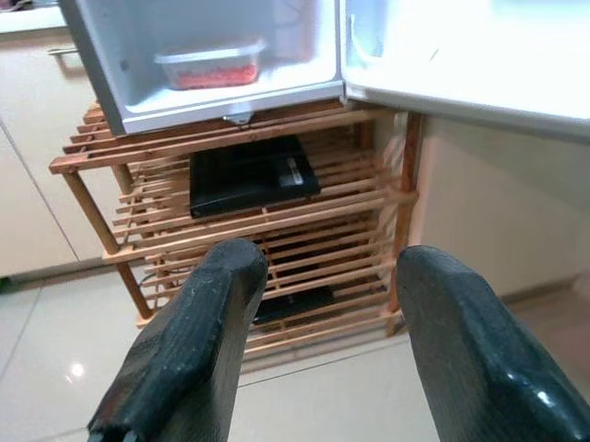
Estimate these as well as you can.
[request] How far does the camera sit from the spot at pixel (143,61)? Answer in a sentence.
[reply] The spot at pixel (143,61) appears at a camera distance of 67.6 centimeters.
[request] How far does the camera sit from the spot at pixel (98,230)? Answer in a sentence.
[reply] The spot at pixel (98,230) appears at a camera distance of 62.7 centimeters.
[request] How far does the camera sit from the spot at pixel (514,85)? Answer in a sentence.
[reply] The spot at pixel (514,85) appears at a camera distance of 39.7 centimeters.
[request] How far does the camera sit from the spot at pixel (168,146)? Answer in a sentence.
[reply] The spot at pixel (168,146) appears at a camera distance of 57.2 centimeters.
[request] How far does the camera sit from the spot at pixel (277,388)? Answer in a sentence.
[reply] The spot at pixel (277,388) appears at a camera distance of 89.9 centimeters.
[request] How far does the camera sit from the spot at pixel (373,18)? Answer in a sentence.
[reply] The spot at pixel (373,18) appears at a camera distance of 48.2 centimeters.
